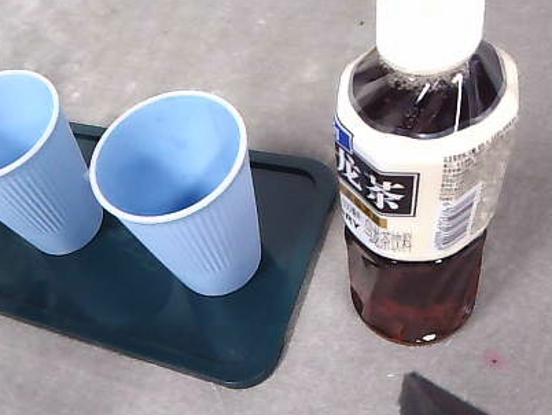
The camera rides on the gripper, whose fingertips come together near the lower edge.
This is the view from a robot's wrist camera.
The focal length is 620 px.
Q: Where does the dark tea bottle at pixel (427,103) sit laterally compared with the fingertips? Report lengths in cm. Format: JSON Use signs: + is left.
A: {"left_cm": -7.6}
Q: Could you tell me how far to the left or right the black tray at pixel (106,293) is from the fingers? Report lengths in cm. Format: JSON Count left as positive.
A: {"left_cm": 5.5}
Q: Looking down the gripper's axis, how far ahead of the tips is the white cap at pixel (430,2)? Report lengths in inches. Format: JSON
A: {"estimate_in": 3.9}
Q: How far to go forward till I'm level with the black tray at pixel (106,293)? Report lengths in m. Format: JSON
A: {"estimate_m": 0.264}
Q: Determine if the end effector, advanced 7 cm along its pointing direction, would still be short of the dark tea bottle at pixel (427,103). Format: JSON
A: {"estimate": true}
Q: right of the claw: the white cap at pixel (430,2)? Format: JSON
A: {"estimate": true}
